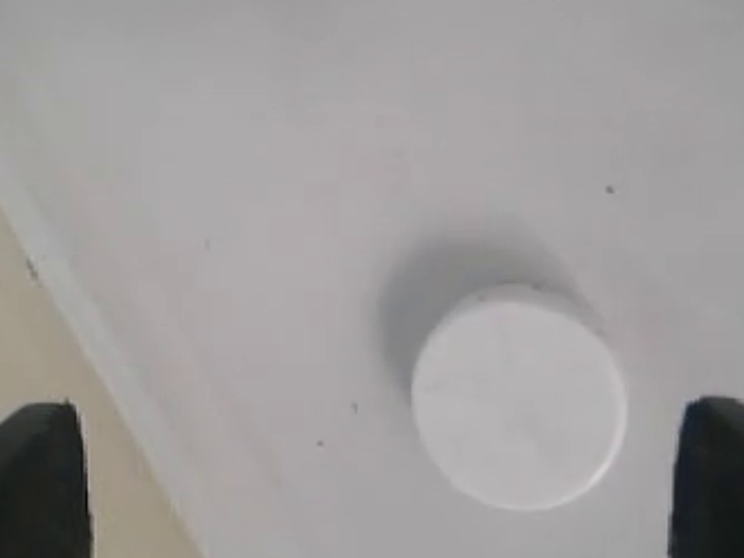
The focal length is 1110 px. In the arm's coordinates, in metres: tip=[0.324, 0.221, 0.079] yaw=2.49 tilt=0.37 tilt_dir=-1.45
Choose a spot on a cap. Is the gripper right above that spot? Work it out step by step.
Cap: at (522, 397)
Where the gripper would land: (506, 302)
Offset right in the image ≈ 0.005 m
Offset up in the image ≈ -0.018 m
Image right, in the arm's axes = (cos(yaw), sin(yaw)) = (cos(2.49), sin(2.49)) = (-0.795, 0.606)
Image up, in the arm's axes = (-sin(yaw), cos(yaw)) = (-0.606, -0.795)
Move = offset right * image right + offset up * image up = 0.005 * (-0.795, 0.606) + (-0.018) * (-0.606, -0.795) = (0.007, 0.017) m
Target = tip + move = (0.324, 0.221) + (0.007, 0.017) = (0.331, 0.238) m
Length of the move = sqrt(0.007^2 + 0.017^2) = 0.018 m
Lined up (within 0.02 m)? 0.018 < 0.02, so yes
